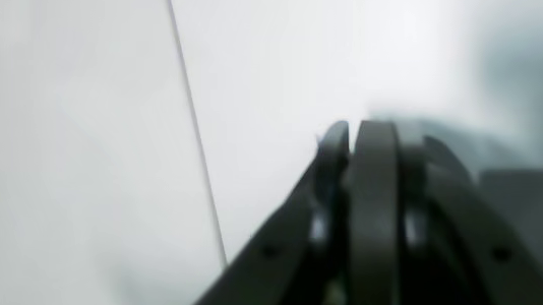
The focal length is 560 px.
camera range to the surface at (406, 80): 4.9 in.
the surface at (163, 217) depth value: 6.1 in.
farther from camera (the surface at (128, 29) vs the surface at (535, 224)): The surface at (128, 29).
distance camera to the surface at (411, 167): 3.7 in.
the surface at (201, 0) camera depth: 5.5 in.
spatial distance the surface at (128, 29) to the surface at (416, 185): 3.5 in.
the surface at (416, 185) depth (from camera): 3.6 in.
